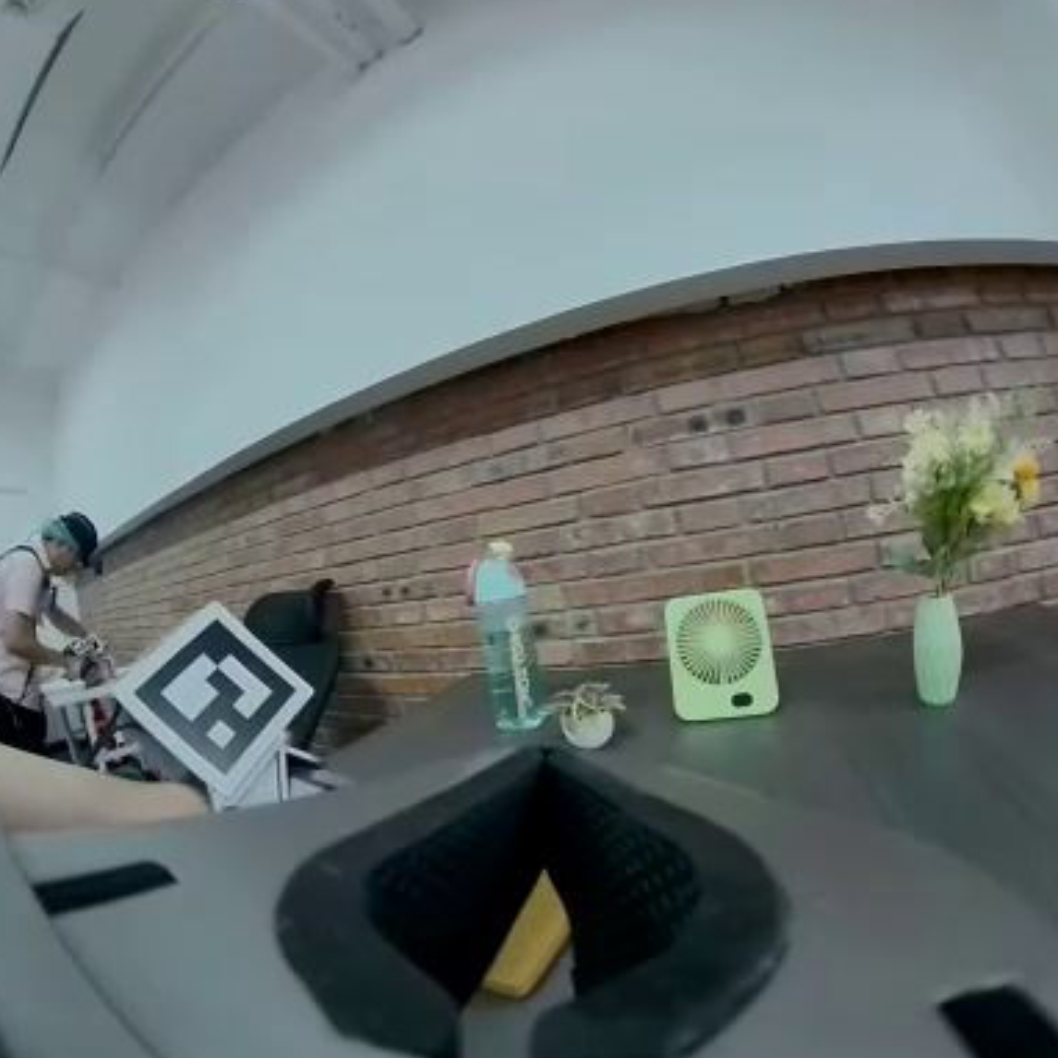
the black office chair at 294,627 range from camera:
0.913 metres.
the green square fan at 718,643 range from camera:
0.516 metres.
